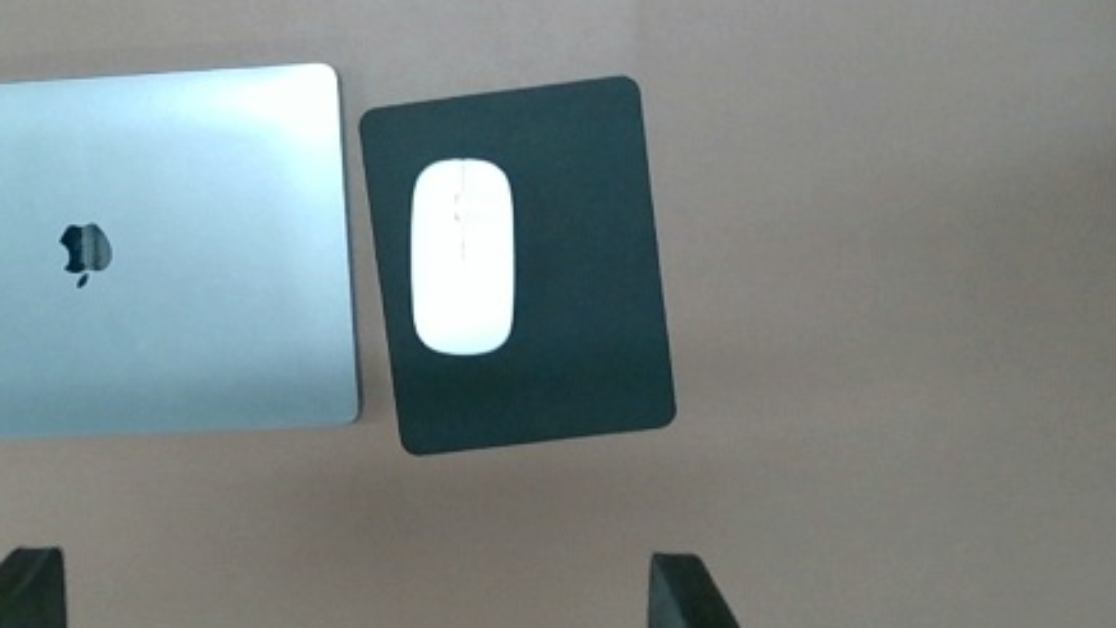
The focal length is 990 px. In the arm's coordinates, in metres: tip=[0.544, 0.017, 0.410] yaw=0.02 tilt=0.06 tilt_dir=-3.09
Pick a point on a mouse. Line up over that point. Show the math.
Mouse: pixel (460, 231)
Going straight down, the gripper lands at: (447, 247)
Gap right in the picture ≈ 0.008 m
Gap up in the picture ≈ 0.010 m
Picture right, in the arm's axes = (cos(yaw), sin(yaw)) = (cos(0.02), sin(0.02)) = (1.000, 0.020)
Picture up, in the arm's axes = (-sin(yaw), cos(yaw)) = (-0.020, 1.000)
Move = gap right · picture right + gap up · picture up = 0.008 · (1.000, 0.020) + 0.010 · (-0.020, 1.000) = (0.008, 0.010) m
New position = tip + move = (0.544, 0.017) + (0.008, 0.010) = (0.552, 0.027) m
Distance to move = √(0.008² + 0.010²) = 0.013 m
Already lined up (within 0.02 m)? 0.013 < 0.02, so yes
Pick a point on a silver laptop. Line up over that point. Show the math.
Silver laptop: pixel (103, 254)
Going straight down, the gripper lands at: (447, 247)
Gap right in the picture ≈ -0.200 m
Gap up in the picture ≈ -0.002 m
Picture right, in the arm's axes = (cos(yaw), sin(yaw)) = (cos(0.02), sin(0.02)) = (1.000, 0.020)
Picture up, in the arm's axes = (-sin(yaw), cos(yaw)) = (-0.020, 1.000)
Move = gap right · picture right + gap up · picture up = -0.200 · (1.000, 0.020) + (-0.002) · (-0.020, 1.000) = (-0.200, -0.006) m
New position = tip + move = (0.544, 0.017) + (-0.200, -0.006) = (0.344, 0.011) m
Distance to move = √((-0.200)² + (-0.006)²) = 0.200 m
Already lined up (within 0.02 m)? 0.200 ≥ 0.02, so no
